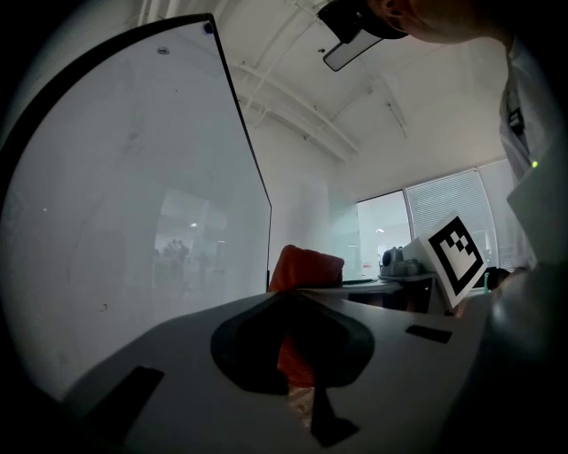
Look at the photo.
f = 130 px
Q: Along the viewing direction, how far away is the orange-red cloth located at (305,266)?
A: Somewhere near 0.14 m.
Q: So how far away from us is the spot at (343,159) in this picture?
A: The camera is 2.52 m from the spot at (343,159).
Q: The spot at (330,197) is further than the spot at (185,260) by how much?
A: It's 1.87 m deeper.
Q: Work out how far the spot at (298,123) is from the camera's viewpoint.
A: Roughly 1.86 m from the viewpoint.
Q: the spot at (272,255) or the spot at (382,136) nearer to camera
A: It's the spot at (272,255).
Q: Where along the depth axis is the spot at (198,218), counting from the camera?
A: I'd say 0.25 m.
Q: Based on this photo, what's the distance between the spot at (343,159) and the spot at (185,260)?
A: Around 3.07 m.
